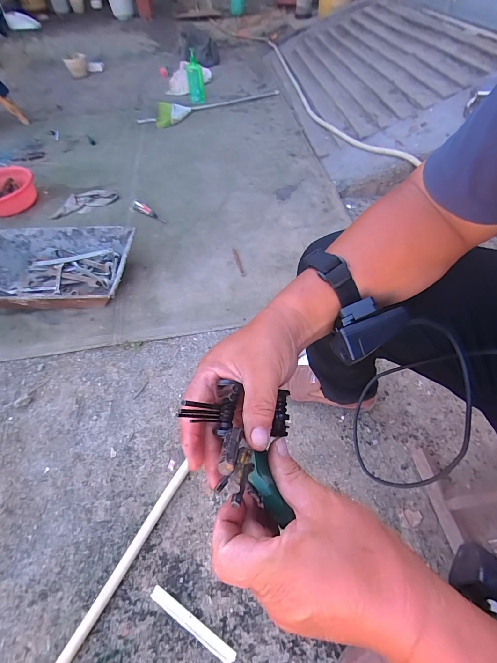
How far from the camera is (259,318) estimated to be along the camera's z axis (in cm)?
27.8

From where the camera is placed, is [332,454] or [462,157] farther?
[332,454]

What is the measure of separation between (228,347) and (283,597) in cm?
16.5

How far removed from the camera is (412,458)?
69.9 cm

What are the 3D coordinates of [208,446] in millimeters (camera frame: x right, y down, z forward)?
(-31, 91, 249)

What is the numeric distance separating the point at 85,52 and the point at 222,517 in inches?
101.59

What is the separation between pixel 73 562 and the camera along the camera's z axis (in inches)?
23.57

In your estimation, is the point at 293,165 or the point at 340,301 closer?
the point at 340,301

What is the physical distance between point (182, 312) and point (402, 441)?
0.658 meters

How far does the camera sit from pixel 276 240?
3.701 feet

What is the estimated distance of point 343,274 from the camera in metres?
0.289

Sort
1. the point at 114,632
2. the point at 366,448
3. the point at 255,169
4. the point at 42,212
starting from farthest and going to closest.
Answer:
the point at 255,169 → the point at 42,212 → the point at 366,448 → the point at 114,632

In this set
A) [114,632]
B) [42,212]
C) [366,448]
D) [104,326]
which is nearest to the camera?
[114,632]

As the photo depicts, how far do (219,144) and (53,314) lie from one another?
1100 millimetres

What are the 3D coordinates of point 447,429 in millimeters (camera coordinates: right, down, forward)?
(470, 230, 741)

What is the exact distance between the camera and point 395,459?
70.3cm

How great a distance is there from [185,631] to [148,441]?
13.63 inches

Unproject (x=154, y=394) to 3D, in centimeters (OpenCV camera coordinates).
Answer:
(-23.9, 15.8, 79.6)

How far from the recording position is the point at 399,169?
1.233 metres

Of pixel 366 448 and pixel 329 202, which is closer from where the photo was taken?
pixel 366 448

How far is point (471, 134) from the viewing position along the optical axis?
0.246 m

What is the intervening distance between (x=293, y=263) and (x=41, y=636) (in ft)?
3.382

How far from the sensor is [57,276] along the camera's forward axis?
95.4cm
